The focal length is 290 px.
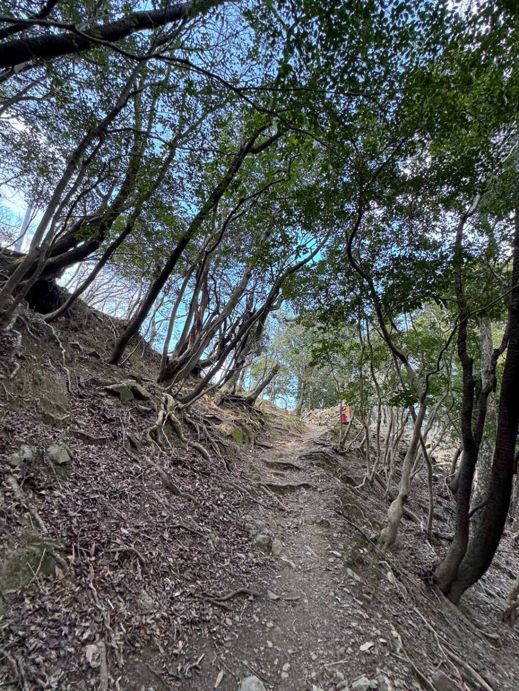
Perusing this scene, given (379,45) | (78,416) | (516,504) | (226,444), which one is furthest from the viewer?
(516,504)

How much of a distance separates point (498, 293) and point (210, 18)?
20.9 ft

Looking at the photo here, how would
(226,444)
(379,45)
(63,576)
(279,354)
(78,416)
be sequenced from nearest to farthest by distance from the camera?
(63,576)
(379,45)
(78,416)
(226,444)
(279,354)

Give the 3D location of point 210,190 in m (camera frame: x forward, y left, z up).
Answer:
(6.06, 1.04, 3.29)

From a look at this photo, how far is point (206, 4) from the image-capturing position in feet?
12.0

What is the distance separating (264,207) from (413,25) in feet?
11.6

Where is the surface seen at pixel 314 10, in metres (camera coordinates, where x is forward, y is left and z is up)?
(3.14, -0.60, 3.67)

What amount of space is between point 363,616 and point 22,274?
7132 millimetres

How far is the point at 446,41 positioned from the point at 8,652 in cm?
730

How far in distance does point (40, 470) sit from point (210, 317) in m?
6.20

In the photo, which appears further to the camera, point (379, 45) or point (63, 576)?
point (379, 45)

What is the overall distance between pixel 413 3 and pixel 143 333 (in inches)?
449

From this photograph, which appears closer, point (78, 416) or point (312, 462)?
point (78, 416)

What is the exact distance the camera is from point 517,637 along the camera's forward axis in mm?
4887

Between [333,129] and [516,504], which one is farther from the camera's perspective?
[516,504]

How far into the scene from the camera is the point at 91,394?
5734 millimetres

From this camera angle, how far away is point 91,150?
17.4 feet

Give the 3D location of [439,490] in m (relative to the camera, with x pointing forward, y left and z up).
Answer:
(11.19, -7.01, -5.66)

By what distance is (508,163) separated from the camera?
15.8 feet

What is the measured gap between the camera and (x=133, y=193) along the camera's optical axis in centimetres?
625

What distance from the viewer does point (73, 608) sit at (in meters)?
2.50

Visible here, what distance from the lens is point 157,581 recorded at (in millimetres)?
3162

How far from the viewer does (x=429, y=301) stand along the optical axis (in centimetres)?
557
